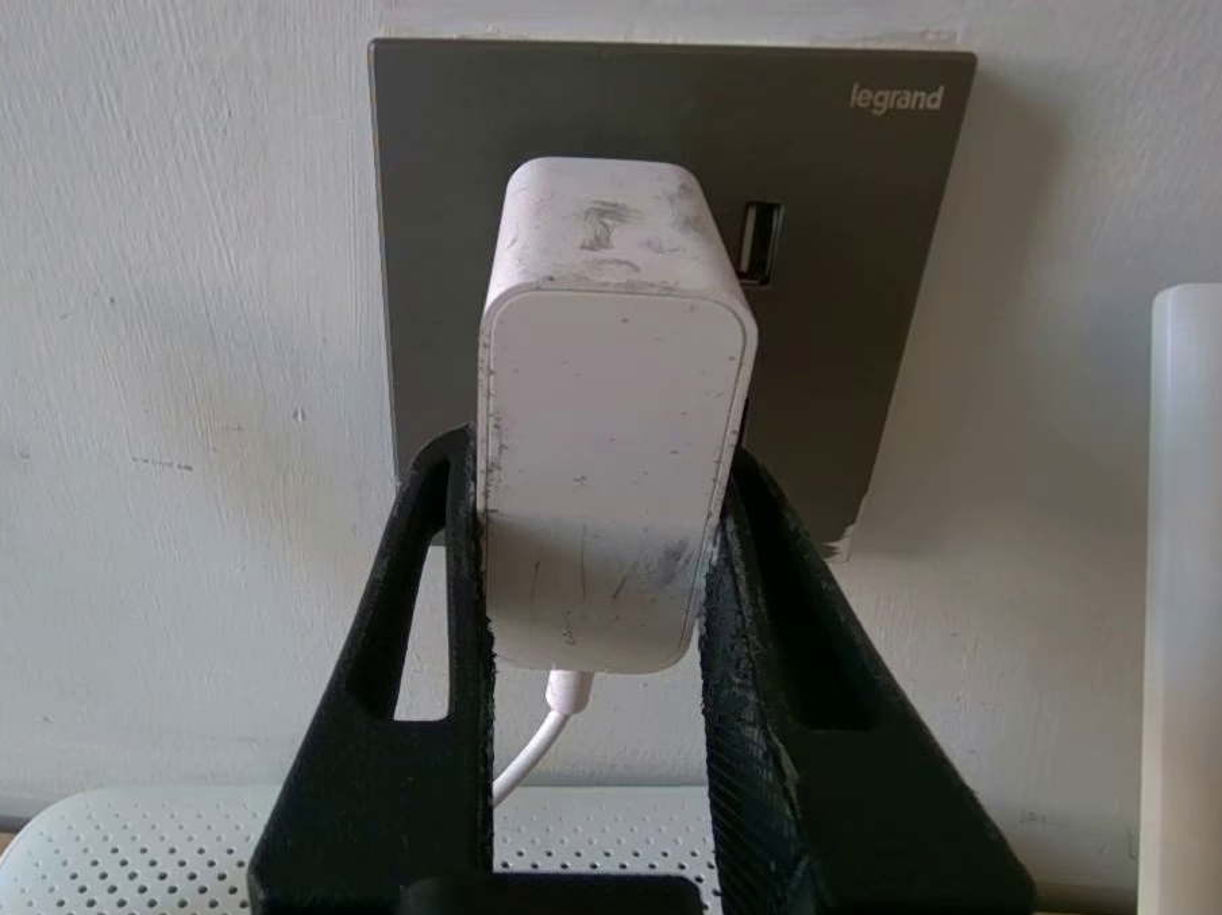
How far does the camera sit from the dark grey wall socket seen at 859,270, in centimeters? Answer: 14.7 centimeters
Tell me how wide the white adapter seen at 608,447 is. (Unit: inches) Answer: 1.2 inches
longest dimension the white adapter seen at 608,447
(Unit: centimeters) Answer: 7.5 centimeters
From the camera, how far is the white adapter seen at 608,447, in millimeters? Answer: 109 millimeters
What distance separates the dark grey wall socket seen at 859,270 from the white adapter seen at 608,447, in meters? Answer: 0.068 meters
